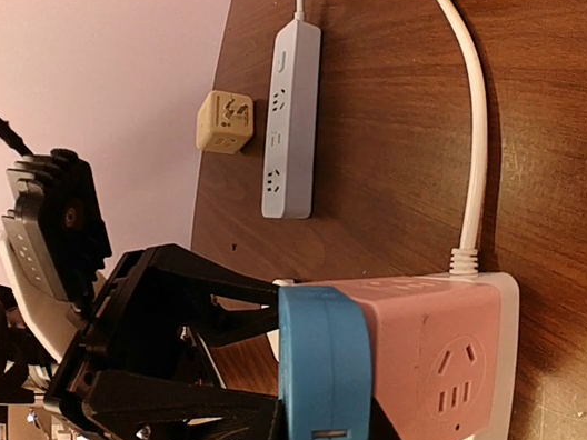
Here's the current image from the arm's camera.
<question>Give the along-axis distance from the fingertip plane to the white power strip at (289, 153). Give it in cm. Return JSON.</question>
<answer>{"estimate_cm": 22.5}</answer>
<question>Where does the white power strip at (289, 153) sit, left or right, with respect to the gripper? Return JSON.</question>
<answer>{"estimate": "left"}</answer>
